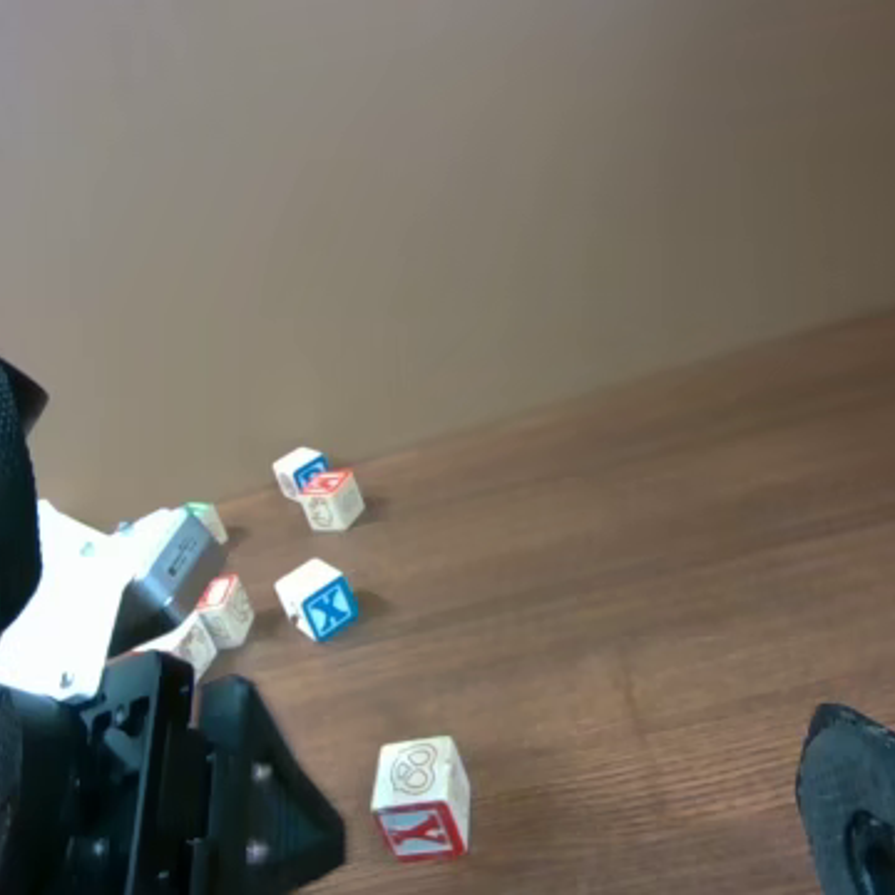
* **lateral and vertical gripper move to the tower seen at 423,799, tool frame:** Right by 0.4 centimeters and down by 16.0 centimeters.
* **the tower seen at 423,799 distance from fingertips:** 20.9 centimeters.
